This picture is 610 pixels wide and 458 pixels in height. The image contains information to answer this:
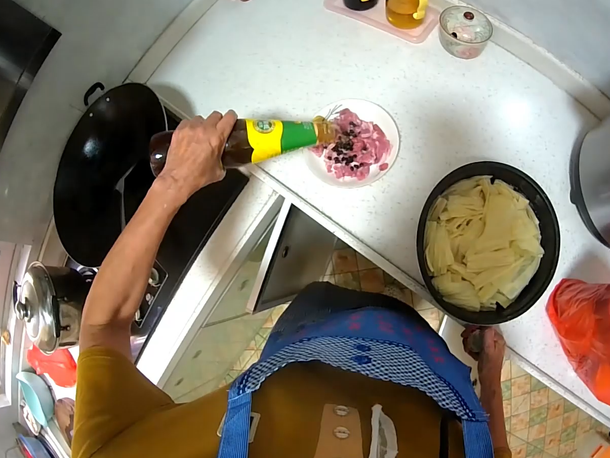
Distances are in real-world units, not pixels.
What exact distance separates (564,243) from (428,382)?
448 millimetres

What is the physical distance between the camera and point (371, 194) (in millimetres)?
547

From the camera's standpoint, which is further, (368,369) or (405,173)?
(405,173)

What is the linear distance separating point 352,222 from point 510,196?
10.96 inches

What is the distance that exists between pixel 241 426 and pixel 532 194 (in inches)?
18.96

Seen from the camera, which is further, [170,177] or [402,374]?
[170,177]

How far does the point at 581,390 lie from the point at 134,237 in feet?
2.718

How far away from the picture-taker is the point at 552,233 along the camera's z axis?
0.354 m

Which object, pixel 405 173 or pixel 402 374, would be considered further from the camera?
pixel 405 173

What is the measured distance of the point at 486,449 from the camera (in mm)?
162

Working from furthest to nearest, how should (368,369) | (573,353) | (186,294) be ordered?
(186,294) > (573,353) > (368,369)

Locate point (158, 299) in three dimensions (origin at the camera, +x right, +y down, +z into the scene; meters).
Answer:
(-0.365, 0.174, 0.699)

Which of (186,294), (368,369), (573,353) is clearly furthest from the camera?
(186,294)

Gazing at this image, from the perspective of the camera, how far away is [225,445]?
178mm

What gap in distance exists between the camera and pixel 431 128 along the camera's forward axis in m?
0.533

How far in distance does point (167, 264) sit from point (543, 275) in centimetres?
77.1

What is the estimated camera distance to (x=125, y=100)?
0.617 metres

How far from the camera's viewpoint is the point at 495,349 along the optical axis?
393 mm

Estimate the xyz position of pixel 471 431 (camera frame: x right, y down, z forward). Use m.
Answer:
(0.126, 0.163, 0.181)

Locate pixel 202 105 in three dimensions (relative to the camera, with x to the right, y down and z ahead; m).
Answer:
(-0.254, -0.293, 0.683)

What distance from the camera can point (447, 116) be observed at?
52.5cm

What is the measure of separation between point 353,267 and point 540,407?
46.77 inches

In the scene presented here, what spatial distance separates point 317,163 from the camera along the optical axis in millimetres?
567
